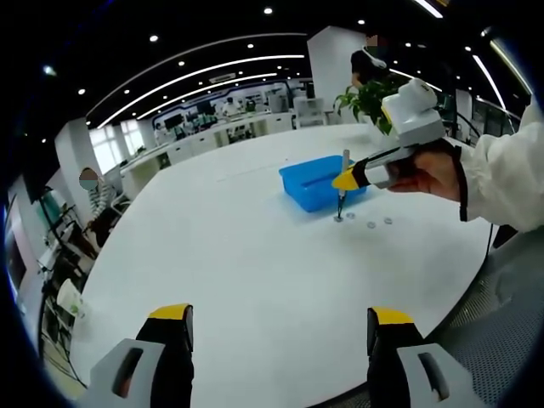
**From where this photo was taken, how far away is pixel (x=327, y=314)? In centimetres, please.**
17.7

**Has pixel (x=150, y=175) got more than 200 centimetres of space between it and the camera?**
yep

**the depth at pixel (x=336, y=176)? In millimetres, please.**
433

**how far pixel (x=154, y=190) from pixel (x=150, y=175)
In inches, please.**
115.9

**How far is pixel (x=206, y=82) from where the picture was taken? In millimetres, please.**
3961

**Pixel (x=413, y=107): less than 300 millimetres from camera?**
yep

